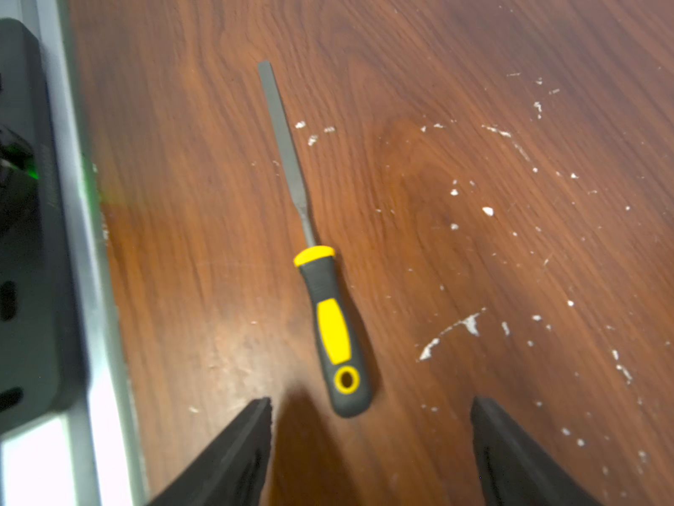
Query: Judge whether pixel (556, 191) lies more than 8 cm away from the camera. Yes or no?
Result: Yes.
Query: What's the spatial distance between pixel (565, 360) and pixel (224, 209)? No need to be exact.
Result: Estimated: 17 cm.
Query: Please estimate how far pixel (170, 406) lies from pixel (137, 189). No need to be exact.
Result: Best guess: 10 cm.
